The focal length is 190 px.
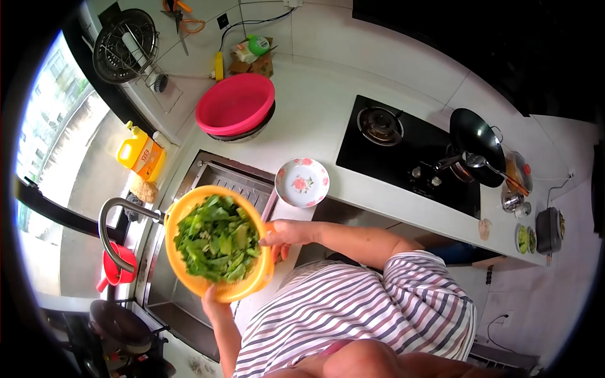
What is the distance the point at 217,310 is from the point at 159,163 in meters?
0.636

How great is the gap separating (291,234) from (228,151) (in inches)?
19.85

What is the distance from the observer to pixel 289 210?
61.5 centimetres

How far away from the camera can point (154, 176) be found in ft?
2.000

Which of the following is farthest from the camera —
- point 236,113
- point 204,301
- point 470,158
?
point 470,158

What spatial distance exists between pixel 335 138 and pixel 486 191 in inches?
31.48

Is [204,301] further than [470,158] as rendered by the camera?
No

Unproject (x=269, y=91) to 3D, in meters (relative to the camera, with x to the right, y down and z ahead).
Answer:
(-0.154, -0.350, 0.615)

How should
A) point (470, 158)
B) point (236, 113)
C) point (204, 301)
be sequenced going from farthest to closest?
1. point (470, 158)
2. point (236, 113)
3. point (204, 301)

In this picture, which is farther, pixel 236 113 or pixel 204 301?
pixel 236 113

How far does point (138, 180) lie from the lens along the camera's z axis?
559 mm

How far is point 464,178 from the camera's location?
0.692 metres

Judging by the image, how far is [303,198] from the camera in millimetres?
625

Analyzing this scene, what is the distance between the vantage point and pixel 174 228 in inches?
15.13

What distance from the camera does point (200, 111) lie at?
2.039ft

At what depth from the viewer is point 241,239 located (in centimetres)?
43.1

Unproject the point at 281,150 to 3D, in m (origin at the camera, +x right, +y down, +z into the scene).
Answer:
(-0.120, -0.150, 0.731)

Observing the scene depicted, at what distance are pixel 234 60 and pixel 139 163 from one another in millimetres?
624

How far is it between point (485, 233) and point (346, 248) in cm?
71.9

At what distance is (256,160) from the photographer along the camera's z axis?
695 millimetres

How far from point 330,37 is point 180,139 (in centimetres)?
80.8

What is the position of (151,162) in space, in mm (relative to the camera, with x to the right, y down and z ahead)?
(-632, -106, 559)
